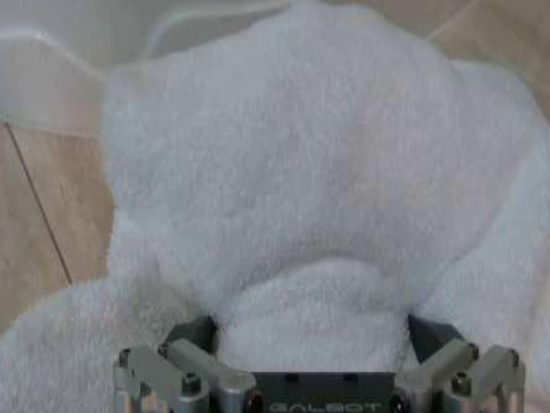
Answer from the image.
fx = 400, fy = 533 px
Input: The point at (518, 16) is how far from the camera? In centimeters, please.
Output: About 43.5 centimeters.
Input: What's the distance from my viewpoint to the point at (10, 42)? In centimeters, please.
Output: About 41.2 centimeters.
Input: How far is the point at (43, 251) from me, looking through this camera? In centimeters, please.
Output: About 42.5 centimeters.
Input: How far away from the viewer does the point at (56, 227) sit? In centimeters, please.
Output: About 43.5 centimeters.
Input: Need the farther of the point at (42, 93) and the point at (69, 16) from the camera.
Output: The point at (42, 93).
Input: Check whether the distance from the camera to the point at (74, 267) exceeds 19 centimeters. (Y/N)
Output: Y.
